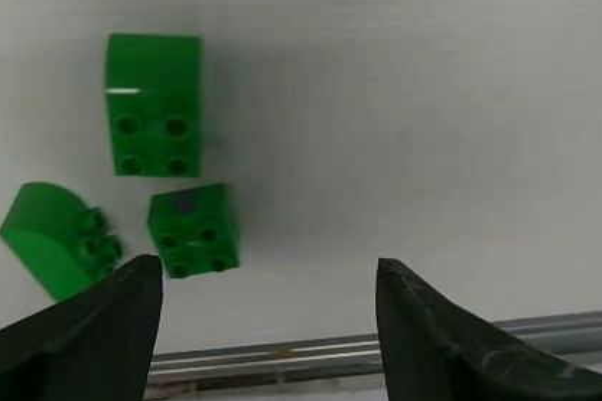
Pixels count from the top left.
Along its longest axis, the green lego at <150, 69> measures forty-nine millimetres.
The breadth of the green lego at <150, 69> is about thirty millimetres.
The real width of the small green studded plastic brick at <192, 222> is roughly thirty-three millimetres.
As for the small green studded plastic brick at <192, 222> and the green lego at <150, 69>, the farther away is the small green studded plastic brick.
